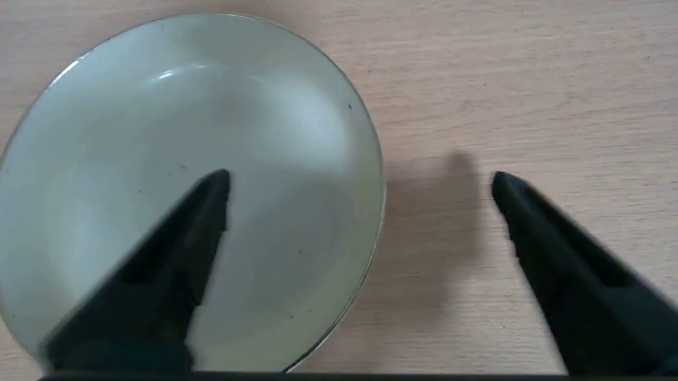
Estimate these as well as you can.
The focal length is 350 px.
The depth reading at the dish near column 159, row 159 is 0.15 metres.
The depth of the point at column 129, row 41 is 0.15 metres.
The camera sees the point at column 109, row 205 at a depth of 0.15 metres.
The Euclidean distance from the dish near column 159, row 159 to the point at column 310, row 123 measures 0.07 metres.
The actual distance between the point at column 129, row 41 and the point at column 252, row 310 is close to 0.12 metres.
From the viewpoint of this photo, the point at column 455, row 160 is 0.14 metres away.
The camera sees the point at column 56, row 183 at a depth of 0.15 metres.
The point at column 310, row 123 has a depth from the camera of 0.15 metres.
